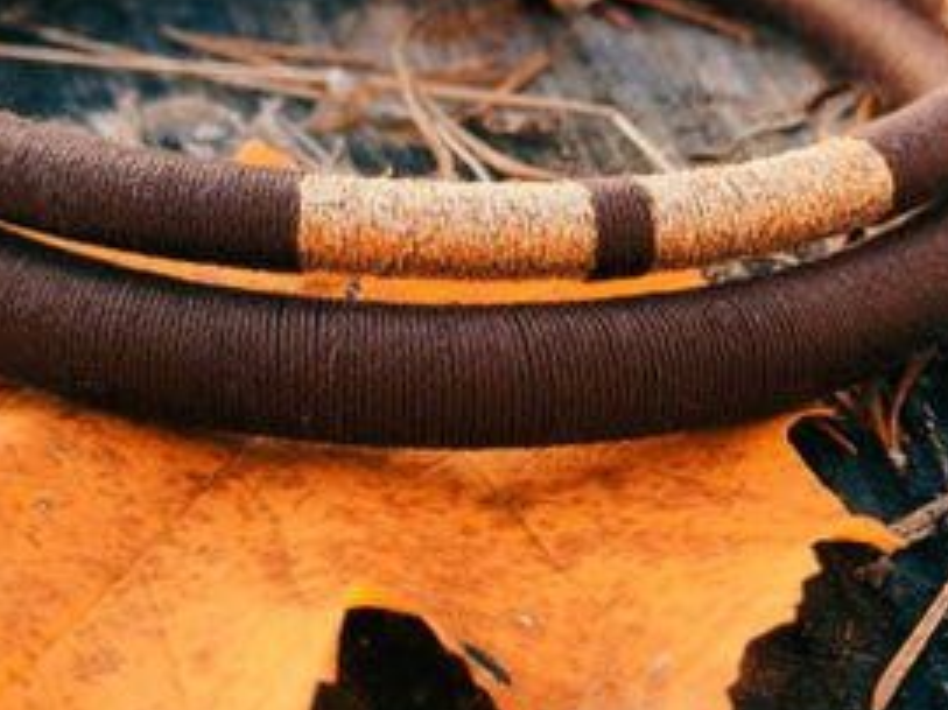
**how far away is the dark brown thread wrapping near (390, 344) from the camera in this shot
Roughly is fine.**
That's 9 inches.

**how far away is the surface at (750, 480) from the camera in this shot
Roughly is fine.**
That's 9 inches.

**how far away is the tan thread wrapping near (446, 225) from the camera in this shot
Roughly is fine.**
That's 9 inches.

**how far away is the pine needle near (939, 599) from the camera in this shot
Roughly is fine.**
That's 9 inches.

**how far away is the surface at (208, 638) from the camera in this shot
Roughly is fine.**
That's 8 inches.

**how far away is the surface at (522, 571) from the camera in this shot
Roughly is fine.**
That's 9 inches.

